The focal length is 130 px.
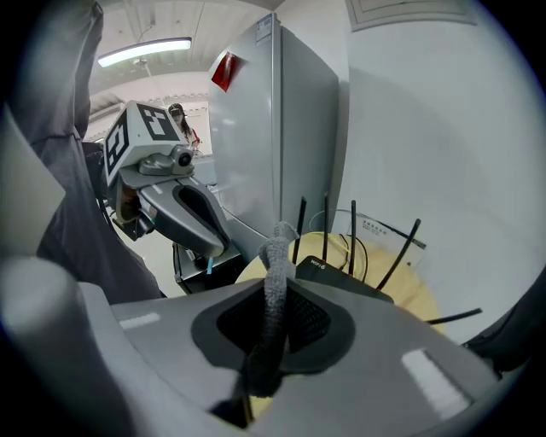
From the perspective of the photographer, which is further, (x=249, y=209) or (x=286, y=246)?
(x=249, y=209)

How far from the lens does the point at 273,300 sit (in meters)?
0.081

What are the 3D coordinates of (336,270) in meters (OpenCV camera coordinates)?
(0.158, 0.140, 0.291)

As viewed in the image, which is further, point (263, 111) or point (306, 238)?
point (306, 238)

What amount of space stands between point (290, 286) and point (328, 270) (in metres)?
0.258

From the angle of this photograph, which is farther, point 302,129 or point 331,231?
point 331,231

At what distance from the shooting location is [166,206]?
9.4cm

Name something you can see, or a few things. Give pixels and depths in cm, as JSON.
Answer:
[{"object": "grey cloth", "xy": [275, 273], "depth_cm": 9.0}, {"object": "router", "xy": [341, 275], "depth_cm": 27.7}]

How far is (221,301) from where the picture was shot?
0.203ft

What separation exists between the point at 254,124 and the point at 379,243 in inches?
24.77

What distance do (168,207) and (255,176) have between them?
1.278 ft

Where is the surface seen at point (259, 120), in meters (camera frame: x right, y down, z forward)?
(-0.044, -0.294, 0.346)

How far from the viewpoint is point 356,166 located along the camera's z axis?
17.50 inches

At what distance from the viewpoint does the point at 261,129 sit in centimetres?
35.5

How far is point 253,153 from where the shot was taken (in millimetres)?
420

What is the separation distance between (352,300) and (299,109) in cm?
52.0

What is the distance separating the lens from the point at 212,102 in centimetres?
49.6

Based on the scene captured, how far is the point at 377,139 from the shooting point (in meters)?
0.342
